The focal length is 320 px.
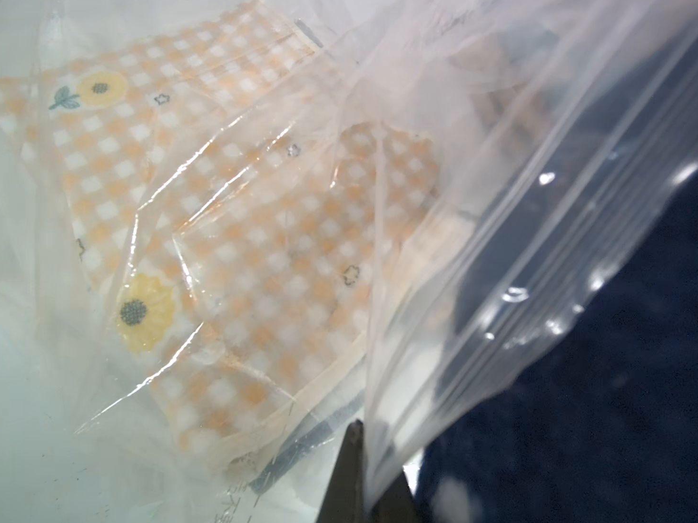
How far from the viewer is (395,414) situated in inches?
3.61

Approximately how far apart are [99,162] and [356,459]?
0.991 ft

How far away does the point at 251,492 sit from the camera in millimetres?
218

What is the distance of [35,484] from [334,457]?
18.4cm

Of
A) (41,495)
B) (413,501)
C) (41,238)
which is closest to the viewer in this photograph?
(413,501)

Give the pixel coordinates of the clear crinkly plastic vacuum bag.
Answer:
[535,211]

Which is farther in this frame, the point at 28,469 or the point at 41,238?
the point at 41,238

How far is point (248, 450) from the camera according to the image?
8.71 inches

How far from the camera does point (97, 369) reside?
0.24 m

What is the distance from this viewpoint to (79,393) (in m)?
0.23

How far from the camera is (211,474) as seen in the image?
21.8 centimetres

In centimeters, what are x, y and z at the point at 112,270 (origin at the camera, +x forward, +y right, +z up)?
(25.0, -17.4, -0.6)

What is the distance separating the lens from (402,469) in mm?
73

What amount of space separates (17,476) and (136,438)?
6.6cm

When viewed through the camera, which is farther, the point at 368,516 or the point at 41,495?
the point at 41,495

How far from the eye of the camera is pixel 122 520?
0.21m

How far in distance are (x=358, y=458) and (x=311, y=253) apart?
0.18m

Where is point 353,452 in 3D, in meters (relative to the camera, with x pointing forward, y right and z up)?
(0.080, 0.001, -0.044)
